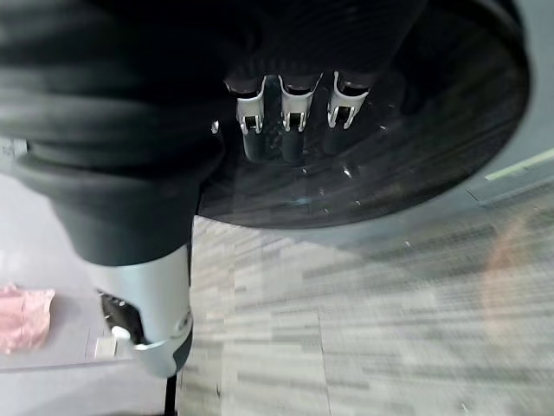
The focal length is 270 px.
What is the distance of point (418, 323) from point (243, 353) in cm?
65.9

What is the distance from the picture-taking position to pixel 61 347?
3.533 ft

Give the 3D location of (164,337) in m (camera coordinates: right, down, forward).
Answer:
(-0.042, 0.048, 0.114)

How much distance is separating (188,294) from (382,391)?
0.69 meters

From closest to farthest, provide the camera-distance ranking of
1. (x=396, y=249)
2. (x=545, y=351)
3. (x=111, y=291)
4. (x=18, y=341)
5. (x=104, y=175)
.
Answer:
(x=104, y=175), (x=111, y=291), (x=545, y=351), (x=396, y=249), (x=18, y=341)

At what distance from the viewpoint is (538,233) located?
0.48 m

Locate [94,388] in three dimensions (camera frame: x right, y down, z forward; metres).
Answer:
(-0.681, 0.673, 1.100)

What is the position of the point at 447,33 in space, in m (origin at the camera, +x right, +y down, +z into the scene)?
(0.113, -0.116, 0.167)

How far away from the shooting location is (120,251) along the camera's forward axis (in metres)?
0.07

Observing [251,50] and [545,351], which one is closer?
[251,50]

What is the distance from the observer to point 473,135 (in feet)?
0.80

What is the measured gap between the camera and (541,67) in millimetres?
206

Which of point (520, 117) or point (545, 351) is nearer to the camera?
point (520, 117)

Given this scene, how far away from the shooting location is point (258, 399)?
918mm

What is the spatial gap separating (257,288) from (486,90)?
3.126 ft

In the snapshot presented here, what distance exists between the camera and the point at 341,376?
712 millimetres

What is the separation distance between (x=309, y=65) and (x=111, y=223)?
0.06 metres

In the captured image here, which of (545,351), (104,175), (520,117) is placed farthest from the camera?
(545,351)

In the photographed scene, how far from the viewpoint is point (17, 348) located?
3.176ft

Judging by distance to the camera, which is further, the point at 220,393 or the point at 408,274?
the point at 220,393

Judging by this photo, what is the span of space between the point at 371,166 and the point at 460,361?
475 millimetres

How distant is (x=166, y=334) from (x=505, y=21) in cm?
25.1

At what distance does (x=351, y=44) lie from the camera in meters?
0.06
